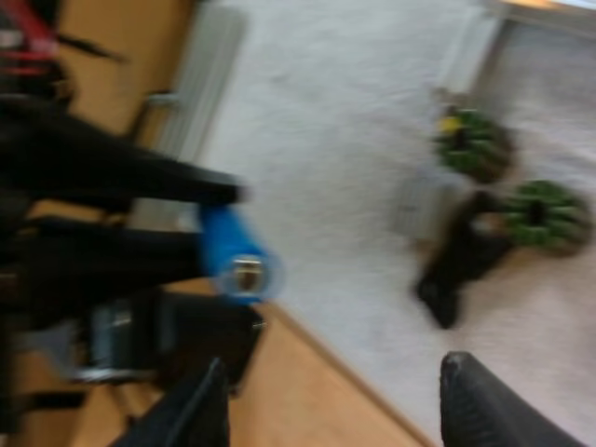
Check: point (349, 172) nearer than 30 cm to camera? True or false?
False.

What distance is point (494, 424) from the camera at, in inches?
3.2 in.

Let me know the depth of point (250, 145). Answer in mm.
602 mm.

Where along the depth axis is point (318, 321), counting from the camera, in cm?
49.2 cm.

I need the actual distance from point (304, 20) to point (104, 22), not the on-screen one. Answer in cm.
185.1 cm.

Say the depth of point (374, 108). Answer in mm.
482 mm.

